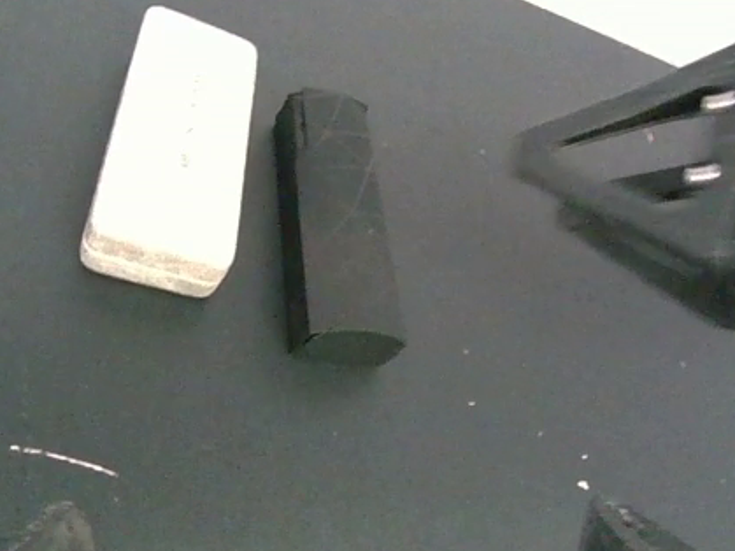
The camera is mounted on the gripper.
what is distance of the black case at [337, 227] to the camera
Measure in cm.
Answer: 36.1 cm.
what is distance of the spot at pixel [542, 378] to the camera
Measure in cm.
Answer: 41.8 cm.
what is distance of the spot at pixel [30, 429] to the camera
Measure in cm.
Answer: 26.6 cm.
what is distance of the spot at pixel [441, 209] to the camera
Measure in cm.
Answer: 45.4 cm.
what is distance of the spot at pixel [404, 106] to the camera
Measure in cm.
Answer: 49.5 cm.
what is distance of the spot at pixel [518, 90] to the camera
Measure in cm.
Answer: 57.9 cm.
